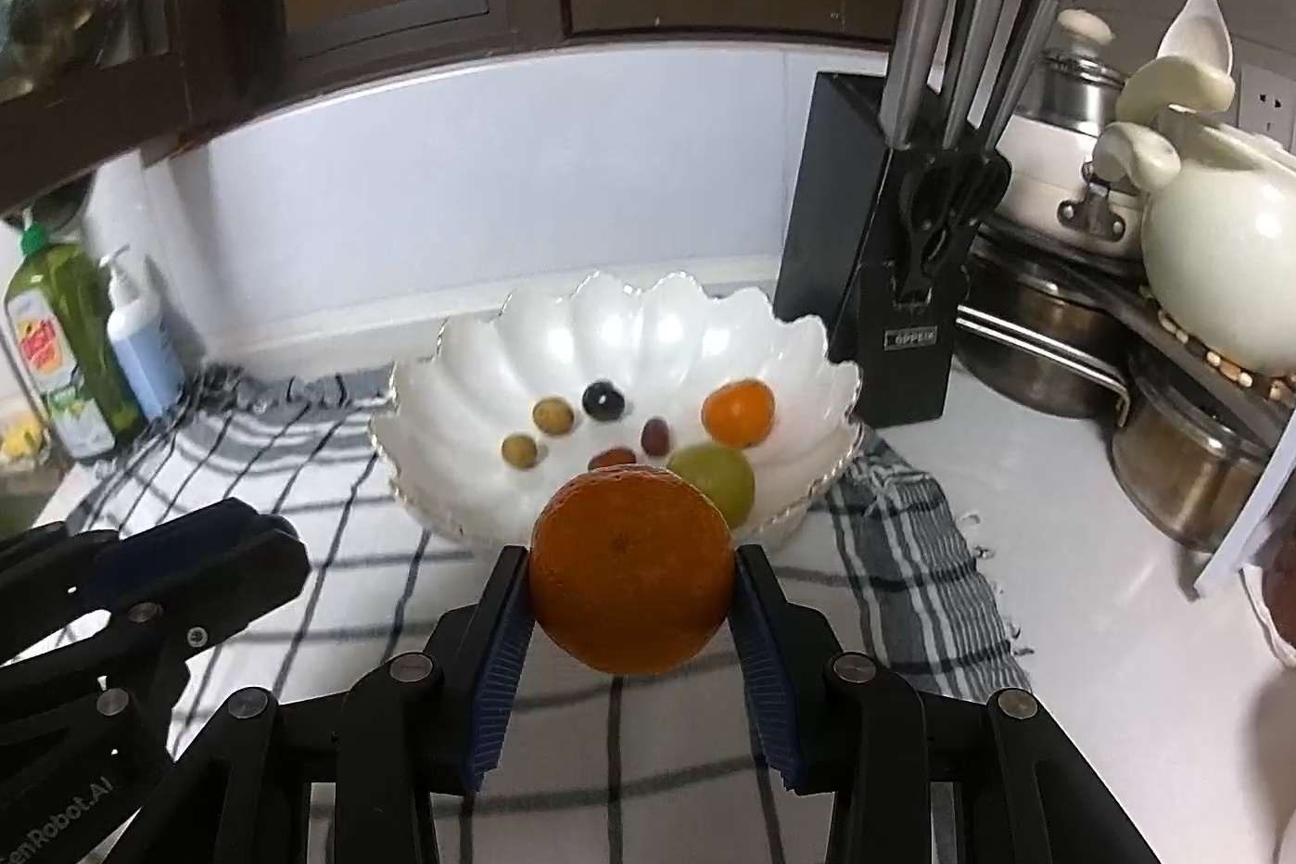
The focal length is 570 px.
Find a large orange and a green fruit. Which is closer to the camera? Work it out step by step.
Large orange: at (630, 552), depth ≈ 10.5 cm
Green fruit: at (717, 472), depth ≈ 27.9 cm
Compare the depths: 10.5 < 27.9
Closer: large orange
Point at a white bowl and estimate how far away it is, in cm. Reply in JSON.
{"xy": [671, 342], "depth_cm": 43.1}
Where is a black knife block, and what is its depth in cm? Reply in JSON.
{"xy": [846, 250], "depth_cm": 32.6}
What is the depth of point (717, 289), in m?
0.49
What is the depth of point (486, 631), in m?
0.09
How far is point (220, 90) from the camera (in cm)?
35.5
